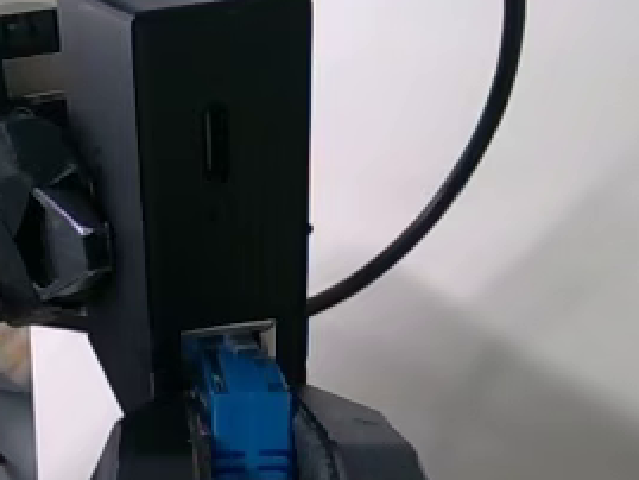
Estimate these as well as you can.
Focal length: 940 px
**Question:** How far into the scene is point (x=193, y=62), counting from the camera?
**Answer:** 9.7 cm.

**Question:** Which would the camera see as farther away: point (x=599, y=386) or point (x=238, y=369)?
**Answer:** Point (x=599, y=386).

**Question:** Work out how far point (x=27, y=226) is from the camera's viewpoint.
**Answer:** 12.0 cm.

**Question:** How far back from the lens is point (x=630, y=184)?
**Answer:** 31.2 cm.

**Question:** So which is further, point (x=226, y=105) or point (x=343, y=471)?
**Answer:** Point (x=226, y=105).

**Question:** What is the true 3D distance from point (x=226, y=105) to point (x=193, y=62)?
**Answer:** 0.6 cm.

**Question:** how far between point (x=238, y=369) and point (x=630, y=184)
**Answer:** 23.9 cm.

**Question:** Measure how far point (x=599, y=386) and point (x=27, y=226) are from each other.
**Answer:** 18.3 cm.

